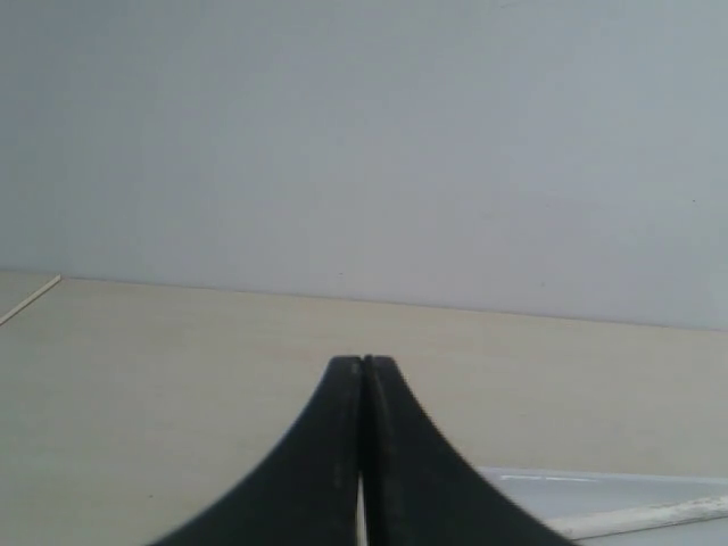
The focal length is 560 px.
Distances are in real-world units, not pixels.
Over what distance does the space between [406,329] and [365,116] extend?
0.806ft

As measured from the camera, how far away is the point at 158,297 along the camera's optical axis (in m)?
0.677

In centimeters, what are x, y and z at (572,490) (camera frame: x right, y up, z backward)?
(15.6, -18.0, -41.9)

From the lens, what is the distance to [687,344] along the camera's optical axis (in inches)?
26.49

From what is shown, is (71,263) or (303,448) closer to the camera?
(303,448)

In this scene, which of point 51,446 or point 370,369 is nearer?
point 370,369

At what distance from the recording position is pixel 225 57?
593 millimetres

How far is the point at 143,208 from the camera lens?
66.4 cm

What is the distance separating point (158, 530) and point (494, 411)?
29.5 centimetres

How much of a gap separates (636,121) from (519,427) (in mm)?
351

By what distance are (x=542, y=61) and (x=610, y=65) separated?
0.070 metres

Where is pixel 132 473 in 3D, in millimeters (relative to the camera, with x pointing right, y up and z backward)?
(-164, -162, -405)

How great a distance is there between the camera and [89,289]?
0.685 m

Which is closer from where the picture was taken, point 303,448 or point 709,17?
point 303,448

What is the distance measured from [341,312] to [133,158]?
0.979ft

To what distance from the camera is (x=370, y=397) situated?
96 mm

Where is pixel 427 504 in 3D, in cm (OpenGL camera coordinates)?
(0.8, -3.0, -6.7)

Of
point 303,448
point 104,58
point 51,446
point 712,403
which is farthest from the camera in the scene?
point 104,58

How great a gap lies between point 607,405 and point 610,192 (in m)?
0.240

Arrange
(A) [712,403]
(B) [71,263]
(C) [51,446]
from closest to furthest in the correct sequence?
1. (C) [51,446]
2. (A) [712,403]
3. (B) [71,263]

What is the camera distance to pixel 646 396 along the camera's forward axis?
21.96 inches

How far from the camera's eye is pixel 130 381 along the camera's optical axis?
1.677ft

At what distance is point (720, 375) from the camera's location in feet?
1.988
